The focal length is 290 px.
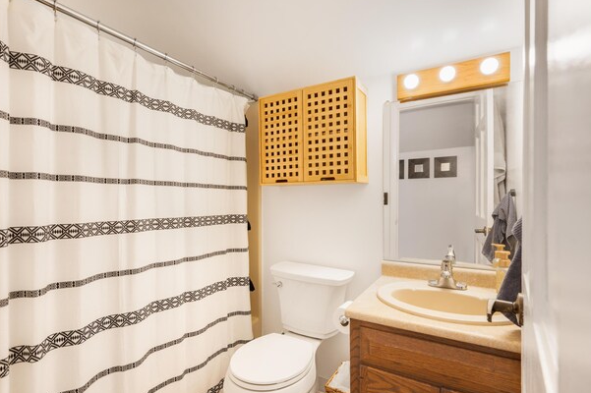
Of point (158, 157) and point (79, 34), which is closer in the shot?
point (79, 34)

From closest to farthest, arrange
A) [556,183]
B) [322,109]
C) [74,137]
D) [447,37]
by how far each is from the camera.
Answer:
[556,183]
[74,137]
[447,37]
[322,109]

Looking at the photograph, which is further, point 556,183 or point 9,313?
point 9,313

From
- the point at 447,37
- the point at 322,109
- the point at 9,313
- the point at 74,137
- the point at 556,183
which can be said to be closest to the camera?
the point at 556,183

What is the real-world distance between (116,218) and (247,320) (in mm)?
1124

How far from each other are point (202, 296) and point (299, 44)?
1517 mm

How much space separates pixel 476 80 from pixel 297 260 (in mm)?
1518

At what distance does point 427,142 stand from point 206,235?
4.56 ft

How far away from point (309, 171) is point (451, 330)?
1084 mm

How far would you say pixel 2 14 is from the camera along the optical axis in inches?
37.7

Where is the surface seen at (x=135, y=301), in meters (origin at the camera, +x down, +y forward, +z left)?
(0.49, 1.35, 0.75)

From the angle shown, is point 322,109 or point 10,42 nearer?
point 10,42

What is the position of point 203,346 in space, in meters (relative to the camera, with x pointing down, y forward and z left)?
(0.88, 1.70, 0.54)

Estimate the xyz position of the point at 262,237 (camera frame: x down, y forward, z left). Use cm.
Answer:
(32, 227, 26)

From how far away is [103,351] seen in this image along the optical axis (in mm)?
1255

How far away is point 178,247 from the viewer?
5.21 feet

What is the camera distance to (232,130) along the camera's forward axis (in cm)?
198

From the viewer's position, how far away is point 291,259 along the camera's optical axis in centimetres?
212

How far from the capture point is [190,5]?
1297 millimetres

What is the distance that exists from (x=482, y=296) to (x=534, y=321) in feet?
3.34

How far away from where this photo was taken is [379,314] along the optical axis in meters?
1.18

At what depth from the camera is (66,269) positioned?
3.74 feet

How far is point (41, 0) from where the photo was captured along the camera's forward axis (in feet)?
3.53
